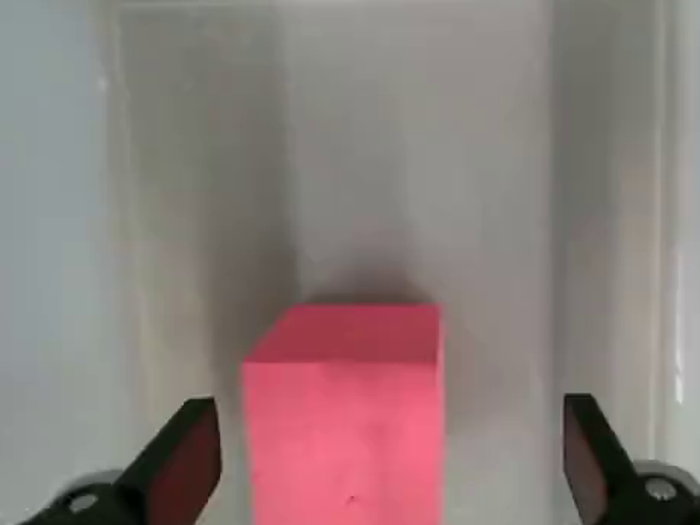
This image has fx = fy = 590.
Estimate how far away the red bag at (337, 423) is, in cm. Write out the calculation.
True size ≈ 5.8 cm
Opposite edges: (246, 423), (442, 423)
Apparent size = 442 - 246 = 196 px
Depth = focal length · true size / apparent size = 590 · 5.8 / 196 = 17.5 cm
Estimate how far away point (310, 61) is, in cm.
22.2
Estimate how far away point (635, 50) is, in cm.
21.7
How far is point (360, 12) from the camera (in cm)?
21.9
